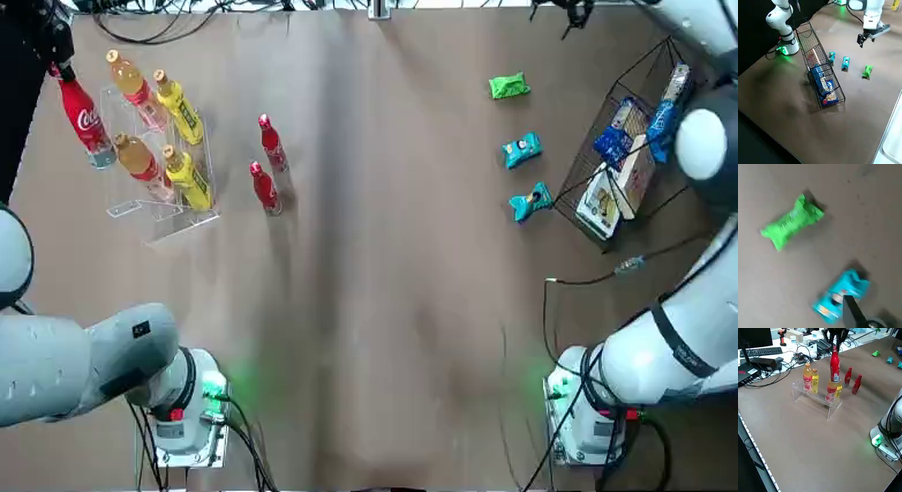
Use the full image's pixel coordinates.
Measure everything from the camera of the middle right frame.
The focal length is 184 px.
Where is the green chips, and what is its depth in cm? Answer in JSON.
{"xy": [792, 221], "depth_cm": 35.2}
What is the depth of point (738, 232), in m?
0.41
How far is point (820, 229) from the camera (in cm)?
39.5
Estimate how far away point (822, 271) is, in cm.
40.9
